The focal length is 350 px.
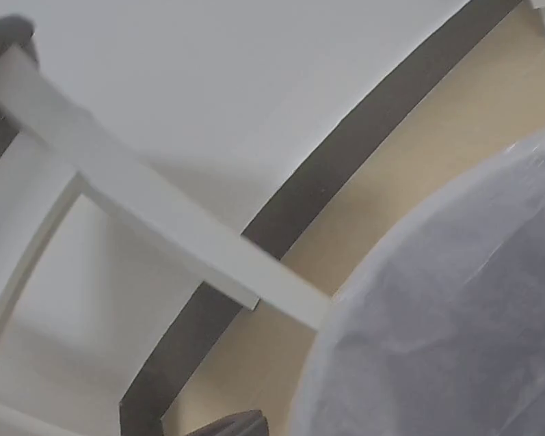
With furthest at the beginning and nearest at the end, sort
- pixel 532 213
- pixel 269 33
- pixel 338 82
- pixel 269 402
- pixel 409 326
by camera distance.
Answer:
pixel 338 82 → pixel 269 33 → pixel 269 402 → pixel 409 326 → pixel 532 213

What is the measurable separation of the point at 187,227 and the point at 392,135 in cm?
57.2

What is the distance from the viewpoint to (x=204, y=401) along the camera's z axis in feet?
2.012

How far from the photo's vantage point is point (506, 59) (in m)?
0.569

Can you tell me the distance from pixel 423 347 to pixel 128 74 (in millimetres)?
561

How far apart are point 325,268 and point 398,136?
0.305 m

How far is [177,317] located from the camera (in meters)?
0.660

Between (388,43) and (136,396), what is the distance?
0.837m

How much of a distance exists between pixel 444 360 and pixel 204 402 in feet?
1.920

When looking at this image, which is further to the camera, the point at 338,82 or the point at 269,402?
the point at 338,82

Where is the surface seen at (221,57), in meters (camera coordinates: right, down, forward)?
(-0.093, -0.251, 0.567)

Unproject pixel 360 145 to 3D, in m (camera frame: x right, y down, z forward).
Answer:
(0.165, -0.146, 0.684)

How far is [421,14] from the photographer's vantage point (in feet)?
2.079

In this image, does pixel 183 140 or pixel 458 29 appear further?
pixel 458 29

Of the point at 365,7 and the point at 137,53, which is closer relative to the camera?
the point at 137,53

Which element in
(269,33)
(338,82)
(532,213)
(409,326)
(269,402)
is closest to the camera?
(532,213)

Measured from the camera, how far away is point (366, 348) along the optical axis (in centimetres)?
13.3

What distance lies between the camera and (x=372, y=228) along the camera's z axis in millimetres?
548

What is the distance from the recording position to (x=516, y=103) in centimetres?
47.1

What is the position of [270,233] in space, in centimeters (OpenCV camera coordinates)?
(-0.4, 2.8, 67.7)

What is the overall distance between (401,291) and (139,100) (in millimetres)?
533

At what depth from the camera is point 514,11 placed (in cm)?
67.0

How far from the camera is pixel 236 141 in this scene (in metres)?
0.619
